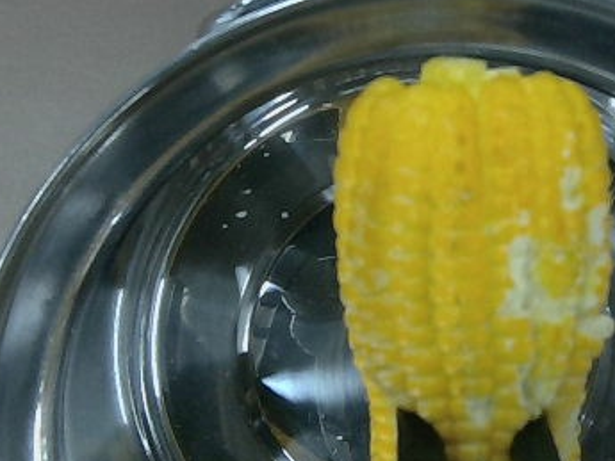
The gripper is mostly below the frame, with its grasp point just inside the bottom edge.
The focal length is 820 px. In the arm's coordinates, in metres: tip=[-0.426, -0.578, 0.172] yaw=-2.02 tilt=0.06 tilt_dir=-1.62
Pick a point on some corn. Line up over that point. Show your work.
Corn: pixel (473, 169)
Going straight down, the gripper lands at: (468, 455)
Error right in the image ≈ -0.001 m
Error up in the image ≈ 0.056 m
Image right, in the arm's axes = (cos(yaw), sin(yaw)) = (cos(-2.02), sin(-2.02)) = (-0.434, -0.901)
Image up, in the arm's axes = (-sin(yaw), cos(yaw)) = (0.901, -0.434)
Move = error right × image right + error up × image up = -0.001 × (-0.434, -0.901) + 0.056 × (0.901, -0.434) = (0.051, -0.023) m
Goal = tip + move = (-0.426, -0.578) + (0.051, -0.023) = (-0.375, -0.601) m
Length of the move = √(0.051² + (-0.023)²) = 0.056 m
Already lined up (within 0.02 m)? 0.056 ≥ 0.02, so no
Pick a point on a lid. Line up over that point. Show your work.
Lid: pixel (163, 392)
Going straight down, the gripper lands at: (468, 455)
Error right in the image ≈ -0.086 m
Error up in the image ≈ -0.027 m (measured in the arm's xy plane; from this camera angle, the point appears above the landing spot)
Image right, in the arm's axes = (cos(yaw), sin(yaw)) = (cos(-2.02), sin(-2.02)) = (-0.434, -0.901)
Image up, in the arm's axes = (-sin(yaw), cos(yaw)) = (0.901, -0.434)
Move = error right × image right + error up × image up = -0.086 × (-0.434, -0.901) + (-0.027) × (0.901, -0.434) = (0.013, 0.089) m
Goal = tip + move = (-0.426, -0.578) + (0.013, 0.089) = (-0.413, -0.489) m
Length of the move = √(0.013² + 0.089²) = 0.090 m
Already lined up (within 0.02 m)? 0.090 ≥ 0.02, so no
